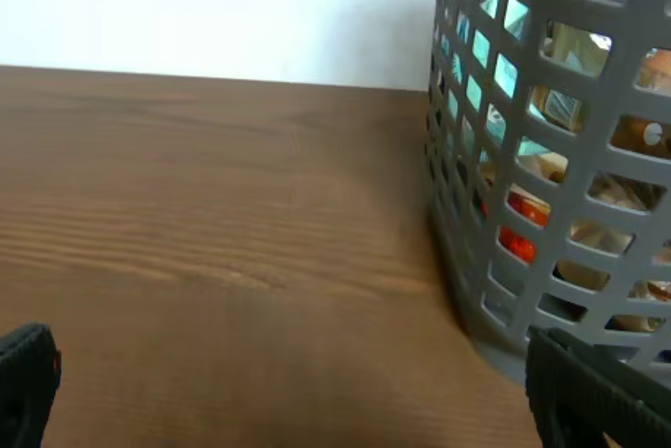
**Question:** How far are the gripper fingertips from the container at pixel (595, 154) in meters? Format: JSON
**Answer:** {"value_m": 0.135}

